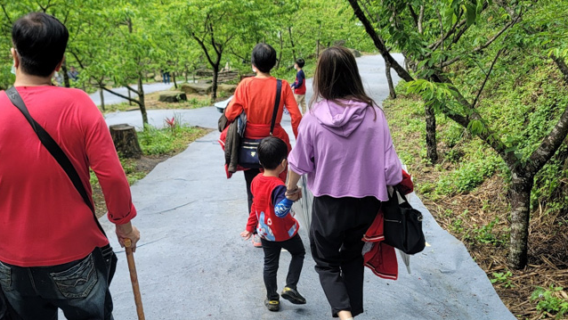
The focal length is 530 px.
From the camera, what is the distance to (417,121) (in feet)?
35.0

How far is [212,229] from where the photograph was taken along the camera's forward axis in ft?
18.2

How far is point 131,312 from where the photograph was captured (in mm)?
3794

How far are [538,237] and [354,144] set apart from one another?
2386 mm

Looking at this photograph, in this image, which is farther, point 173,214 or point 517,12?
point 173,214

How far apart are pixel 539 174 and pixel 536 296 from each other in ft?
4.57

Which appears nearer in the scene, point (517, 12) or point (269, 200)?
point (269, 200)

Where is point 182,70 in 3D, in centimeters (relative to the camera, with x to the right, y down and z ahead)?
(-441, -385, 2285)

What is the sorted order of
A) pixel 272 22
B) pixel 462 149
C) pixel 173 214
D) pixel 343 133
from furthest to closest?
pixel 272 22
pixel 462 149
pixel 173 214
pixel 343 133

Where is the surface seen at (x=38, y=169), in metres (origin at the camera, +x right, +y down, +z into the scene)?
(-1.00, 0.04, 2.11)

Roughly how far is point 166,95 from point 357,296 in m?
18.1

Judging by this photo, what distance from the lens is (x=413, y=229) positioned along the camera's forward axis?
3.14 meters

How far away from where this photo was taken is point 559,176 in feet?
15.1

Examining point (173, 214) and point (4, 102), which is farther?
point (173, 214)

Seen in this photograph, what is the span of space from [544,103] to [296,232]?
11.0 ft

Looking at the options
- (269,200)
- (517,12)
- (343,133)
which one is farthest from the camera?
(517,12)

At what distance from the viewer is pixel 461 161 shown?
7104 mm

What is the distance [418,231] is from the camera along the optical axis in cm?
315

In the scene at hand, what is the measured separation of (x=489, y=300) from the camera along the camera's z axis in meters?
3.88

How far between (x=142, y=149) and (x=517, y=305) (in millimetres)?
8189

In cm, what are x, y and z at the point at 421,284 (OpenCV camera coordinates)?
(105, 96, 419)

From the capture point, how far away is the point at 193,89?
74.7 feet

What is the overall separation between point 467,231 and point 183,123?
9716mm
